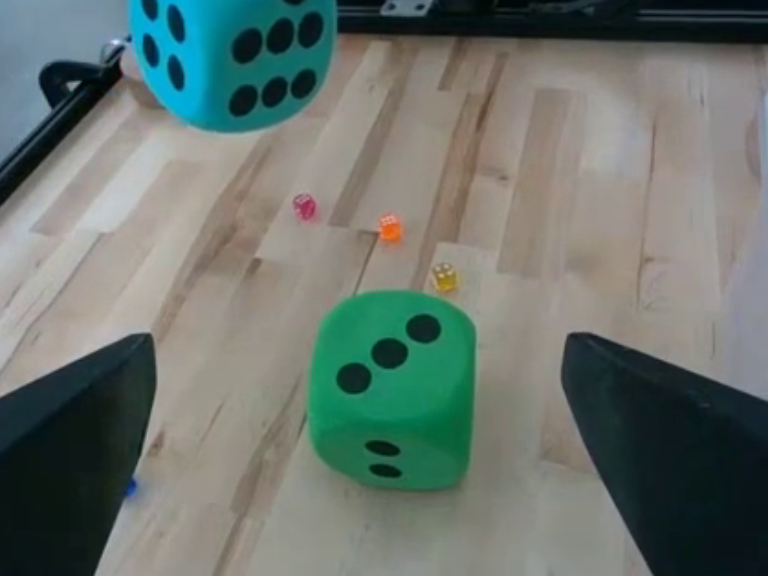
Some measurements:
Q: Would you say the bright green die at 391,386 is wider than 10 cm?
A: no
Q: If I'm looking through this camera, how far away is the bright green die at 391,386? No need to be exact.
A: Close to 27 cm.
